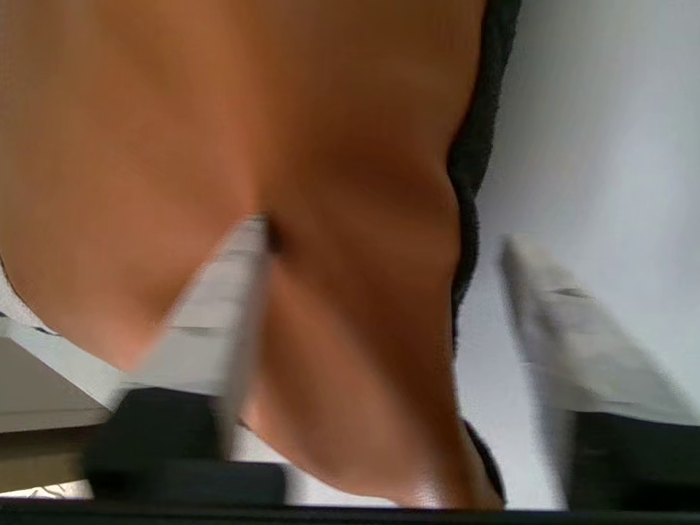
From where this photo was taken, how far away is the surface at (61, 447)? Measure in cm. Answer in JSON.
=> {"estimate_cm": 68.5}
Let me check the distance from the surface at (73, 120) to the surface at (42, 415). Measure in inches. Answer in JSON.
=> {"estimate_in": 19.8}
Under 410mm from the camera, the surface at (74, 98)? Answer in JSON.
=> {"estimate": true}
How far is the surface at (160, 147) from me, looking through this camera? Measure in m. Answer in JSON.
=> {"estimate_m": 0.161}
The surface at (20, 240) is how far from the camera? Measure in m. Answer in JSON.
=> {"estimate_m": 0.205}
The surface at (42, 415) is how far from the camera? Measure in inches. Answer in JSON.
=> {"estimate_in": 21.4}
